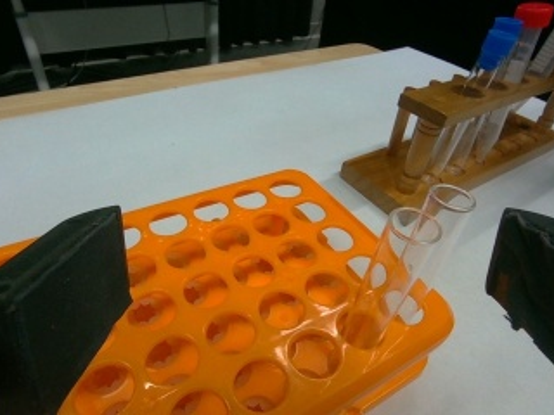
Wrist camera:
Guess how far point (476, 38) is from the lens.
Depth: 101.8 cm.
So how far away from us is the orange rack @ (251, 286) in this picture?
15.6 cm.
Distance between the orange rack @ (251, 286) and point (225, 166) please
Roughly 16.7 cm.
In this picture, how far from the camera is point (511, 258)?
7.8 cm, roughly.
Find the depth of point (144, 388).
Approximately 12.1 cm.
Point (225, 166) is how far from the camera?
Around 30.7 cm.
